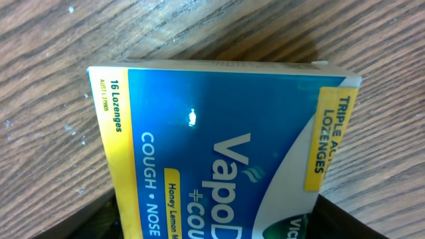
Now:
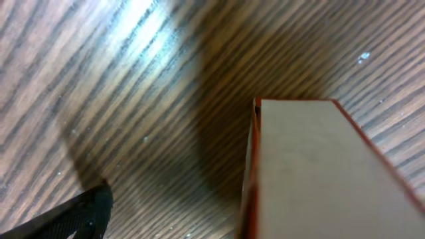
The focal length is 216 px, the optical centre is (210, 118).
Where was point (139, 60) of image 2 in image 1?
out of view
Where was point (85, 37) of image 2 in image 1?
out of view
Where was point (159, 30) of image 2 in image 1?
out of view
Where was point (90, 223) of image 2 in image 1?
on the gripper
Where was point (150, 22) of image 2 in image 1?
out of view
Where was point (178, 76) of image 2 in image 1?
out of view
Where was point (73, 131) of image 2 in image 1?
out of view
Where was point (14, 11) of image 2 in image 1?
out of view
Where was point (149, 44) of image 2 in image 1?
out of view
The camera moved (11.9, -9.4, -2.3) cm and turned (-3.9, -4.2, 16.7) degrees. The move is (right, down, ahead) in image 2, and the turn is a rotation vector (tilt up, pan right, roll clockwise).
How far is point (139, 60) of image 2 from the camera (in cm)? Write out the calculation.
Match in image 1: out of view, so can't triangulate
Depth: about 7.0 cm
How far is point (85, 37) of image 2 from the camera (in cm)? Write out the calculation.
Match in image 1: out of view, so can't triangulate
Depth: about 6.7 cm
